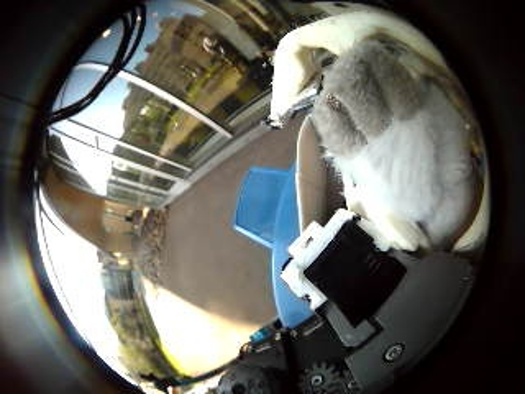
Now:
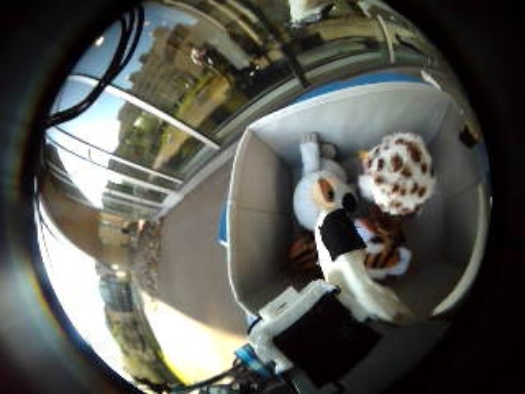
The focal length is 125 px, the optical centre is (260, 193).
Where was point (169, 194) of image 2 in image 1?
[177, 182]
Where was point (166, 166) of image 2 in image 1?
[174, 153]
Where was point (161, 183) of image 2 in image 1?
[169, 170]
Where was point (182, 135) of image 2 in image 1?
[191, 123]
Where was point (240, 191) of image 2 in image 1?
[304, 167]
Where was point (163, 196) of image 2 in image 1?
[170, 183]
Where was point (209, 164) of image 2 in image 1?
[219, 153]
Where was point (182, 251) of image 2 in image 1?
[189, 239]
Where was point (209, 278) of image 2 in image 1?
[215, 265]
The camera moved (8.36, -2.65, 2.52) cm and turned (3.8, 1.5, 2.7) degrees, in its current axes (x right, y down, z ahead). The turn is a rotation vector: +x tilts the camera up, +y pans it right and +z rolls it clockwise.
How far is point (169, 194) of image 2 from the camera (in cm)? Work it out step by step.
Same point in image 1: (177, 182)
Lens distortion: too large to triangulate
Estimated depth ≈ 222.5 cm
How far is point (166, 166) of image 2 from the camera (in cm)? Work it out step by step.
Same point in image 1: (174, 153)
Lens distortion: too large to triangulate
Estimated depth ≈ 169.6 cm
